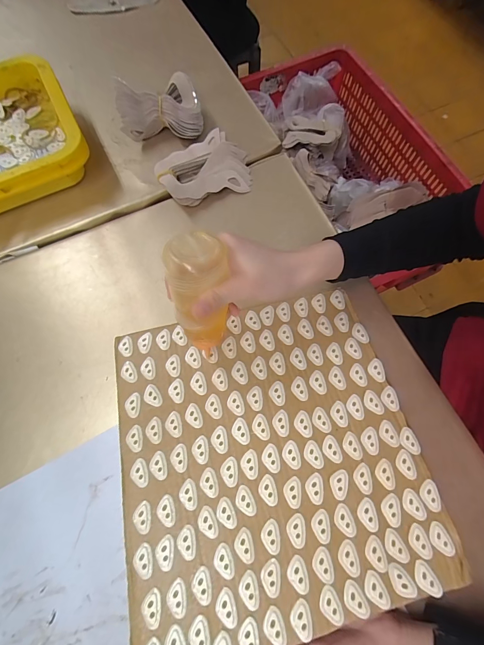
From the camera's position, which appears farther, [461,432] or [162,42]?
[162,42]

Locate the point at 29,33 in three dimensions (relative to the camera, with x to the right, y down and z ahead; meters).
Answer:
(-0.366, -0.496, 0.537)

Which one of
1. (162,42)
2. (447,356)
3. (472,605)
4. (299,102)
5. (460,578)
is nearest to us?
(460,578)

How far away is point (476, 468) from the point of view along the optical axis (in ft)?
1.08

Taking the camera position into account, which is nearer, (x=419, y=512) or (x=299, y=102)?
(x=419, y=512)

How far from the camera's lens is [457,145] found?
1.37m

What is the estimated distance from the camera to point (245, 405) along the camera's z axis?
33.4 centimetres

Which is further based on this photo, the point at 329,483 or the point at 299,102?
the point at 299,102

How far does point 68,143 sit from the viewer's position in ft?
1.27

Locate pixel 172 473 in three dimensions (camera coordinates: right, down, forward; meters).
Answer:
(-0.068, 0.148, 0.307)

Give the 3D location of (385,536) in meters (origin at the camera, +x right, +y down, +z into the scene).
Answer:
(0.128, 0.191, 0.279)

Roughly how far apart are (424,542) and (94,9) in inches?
35.68

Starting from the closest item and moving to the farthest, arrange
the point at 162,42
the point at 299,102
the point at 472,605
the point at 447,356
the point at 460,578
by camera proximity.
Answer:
the point at 460,578
the point at 472,605
the point at 447,356
the point at 162,42
the point at 299,102

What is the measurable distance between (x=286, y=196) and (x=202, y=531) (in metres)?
0.41

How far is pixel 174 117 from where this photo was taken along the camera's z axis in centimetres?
43.4

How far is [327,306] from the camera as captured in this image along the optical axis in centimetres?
38.2

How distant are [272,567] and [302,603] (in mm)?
33

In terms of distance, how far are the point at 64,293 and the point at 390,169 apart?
0.81 m

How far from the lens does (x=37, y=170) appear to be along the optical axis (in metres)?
0.38

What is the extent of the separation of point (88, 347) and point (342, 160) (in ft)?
2.63

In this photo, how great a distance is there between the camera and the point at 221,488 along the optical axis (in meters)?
0.30

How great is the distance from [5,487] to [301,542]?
305mm

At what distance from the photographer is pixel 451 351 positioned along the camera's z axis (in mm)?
415
